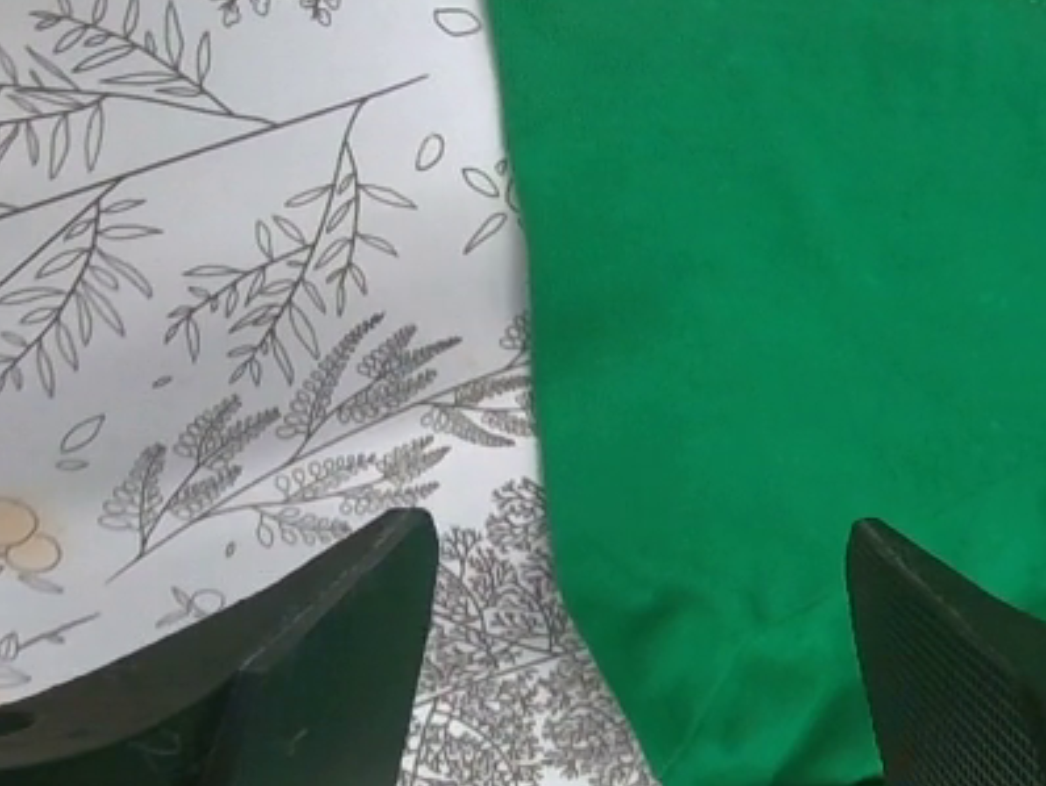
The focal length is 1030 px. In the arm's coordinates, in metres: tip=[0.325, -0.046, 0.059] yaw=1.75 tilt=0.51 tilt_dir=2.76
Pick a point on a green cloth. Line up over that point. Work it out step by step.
Green cloth: pixel (952, 219)
Where the gripper would land: (562, 400)
Error right in the image: about 0.076 m
Error up in the image: about 0.029 m
Image right, in the arm's axes = (cos(yaw), sin(yaw)) = (cos(1.75), sin(1.75)) = (-0.178, 0.984)
Image up, in the arm's axes = (-sin(yaw), cos(yaw)) = (-0.984, -0.178)
Move = error right * image right + error up * image up = 0.076 * (-0.178, 0.984) + 0.029 * (-0.984, -0.178) = (-0.042, 0.070) m
Target = tip + move = (0.325, -0.046) + (-0.042, 0.070) = (0.283, 0.024) m
Length of the move = sqrt((-0.042)^2 + 0.070^2) = 0.082 m
Lined up to begin with (within 0.02 m)? 0.082 >= 0.02, so no
